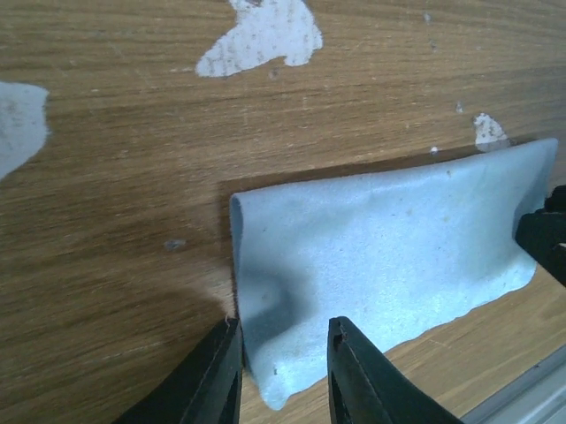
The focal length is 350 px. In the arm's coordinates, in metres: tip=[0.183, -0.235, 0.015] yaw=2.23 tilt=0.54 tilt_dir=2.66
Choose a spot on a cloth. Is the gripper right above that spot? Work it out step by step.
Cloth: at (380, 239)
Going straight down, the gripper lands at: (273, 329)
Gap right in the image ≈ 0.038 m
Gap up in the image ≈ 0.021 m
Image right, in the arm's axes = (cos(yaw), sin(yaw)) = (cos(2.23), sin(2.23)) = (-0.612, 0.790)
Image up, in the arm's axes = (-sin(yaw), cos(yaw)) = (-0.790, -0.612)
Move = gap right × image right + gap up × image up = 0.038 × (-0.612, 0.790) + 0.021 × (-0.790, -0.612) = (-0.040, 0.017) m
Goal = tip + move = (0.183, -0.235) + (-0.040, 0.017) = (0.143, -0.218) m
Length of the move = √((-0.040)² + 0.017²) = 0.043 m
Lined up (within 0.02 m)? 0.043 ≥ 0.02, so no
